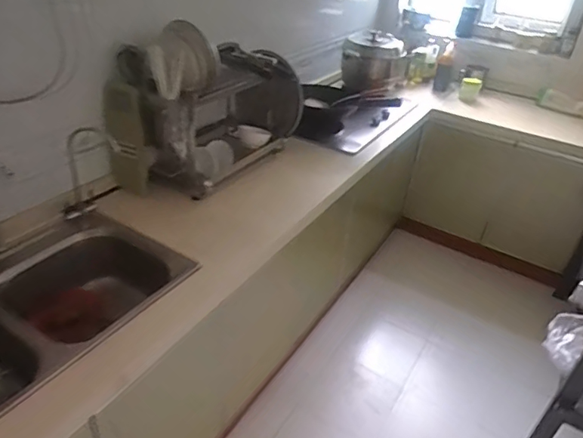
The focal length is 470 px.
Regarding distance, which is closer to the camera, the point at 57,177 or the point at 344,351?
the point at 57,177

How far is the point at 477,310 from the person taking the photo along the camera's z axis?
265.1cm

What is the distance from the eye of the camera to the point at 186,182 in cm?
139.4

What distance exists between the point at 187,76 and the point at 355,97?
821mm

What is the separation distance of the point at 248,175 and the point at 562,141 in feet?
5.153

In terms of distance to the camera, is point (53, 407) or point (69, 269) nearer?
point (53, 407)

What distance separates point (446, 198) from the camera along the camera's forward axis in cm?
250.4

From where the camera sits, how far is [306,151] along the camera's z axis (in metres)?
1.683

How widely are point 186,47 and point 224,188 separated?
42.3 centimetres

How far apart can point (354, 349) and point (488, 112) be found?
132.7 centimetres

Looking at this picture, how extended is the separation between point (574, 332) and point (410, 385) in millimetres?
622

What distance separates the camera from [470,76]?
2.515 m

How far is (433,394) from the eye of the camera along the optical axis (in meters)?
1.748

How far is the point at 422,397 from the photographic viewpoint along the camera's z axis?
5.734ft

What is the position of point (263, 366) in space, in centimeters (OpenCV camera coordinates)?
(-8.9, 46.4, 148.2)

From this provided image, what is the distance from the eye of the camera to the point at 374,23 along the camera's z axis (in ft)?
8.877

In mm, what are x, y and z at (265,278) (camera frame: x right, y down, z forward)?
(-72, 165, 1310)

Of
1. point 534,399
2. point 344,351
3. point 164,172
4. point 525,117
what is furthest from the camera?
point 525,117

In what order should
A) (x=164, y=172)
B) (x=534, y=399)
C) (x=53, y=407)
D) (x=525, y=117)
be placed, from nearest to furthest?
(x=53, y=407) < (x=164, y=172) < (x=534, y=399) < (x=525, y=117)

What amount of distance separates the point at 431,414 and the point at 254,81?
1.319 meters

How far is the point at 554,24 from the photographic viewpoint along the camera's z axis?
8.025 feet

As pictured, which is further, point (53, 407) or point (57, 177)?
point (57, 177)

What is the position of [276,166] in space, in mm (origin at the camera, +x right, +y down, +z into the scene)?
(-49, -173, 1559)
